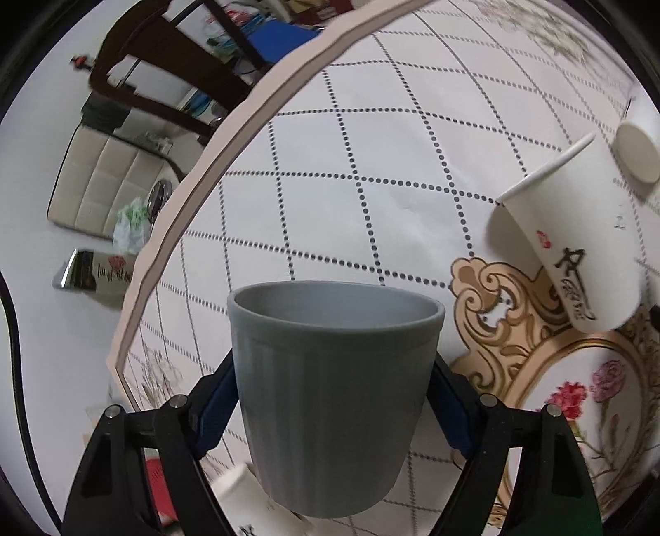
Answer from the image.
### Pick the nearer of the grey cup @ [335, 395] and the surface at [416, 178].
a) the surface at [416, 178]
b) the grey cup @ [335, 395]
b

### From the viewpoint of this shot, is the surface at [344, 479] under 150mm away?
a) Yes
b) No
a

### farther from camera: the surface at [388, 454] or the surface at [410, 159]?
a) the surface at [410, 159]
b) the surface at [388, 454]
a

### From the camera, how far is the surface at [376, 71]?
a) 97mm
b) 58mm
c) 161mm
d) 35mm
c

